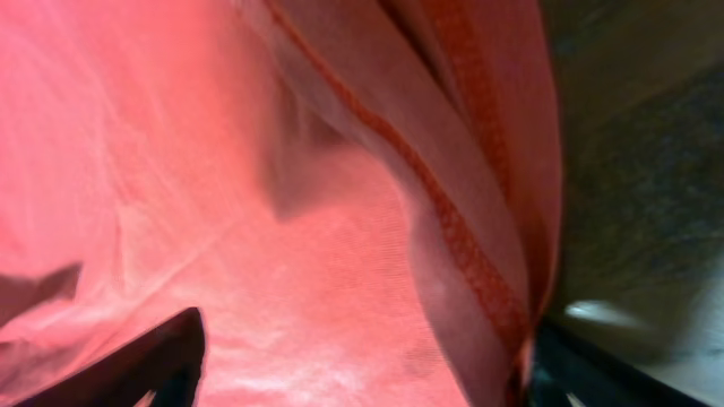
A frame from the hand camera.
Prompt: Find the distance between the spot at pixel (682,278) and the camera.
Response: Roughly 7.1 cm

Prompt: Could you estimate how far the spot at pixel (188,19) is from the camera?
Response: Roughly 10.4 cm

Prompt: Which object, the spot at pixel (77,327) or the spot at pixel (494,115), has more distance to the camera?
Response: The spot at pixel (77,327)

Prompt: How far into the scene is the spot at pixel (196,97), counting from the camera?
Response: Roughly 11.6 cm

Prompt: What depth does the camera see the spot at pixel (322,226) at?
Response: Roughly 11.3 cm

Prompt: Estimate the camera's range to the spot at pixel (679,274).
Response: Roughly 7.1 cm

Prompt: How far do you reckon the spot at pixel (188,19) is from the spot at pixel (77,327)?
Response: Roughly 25.2 cm

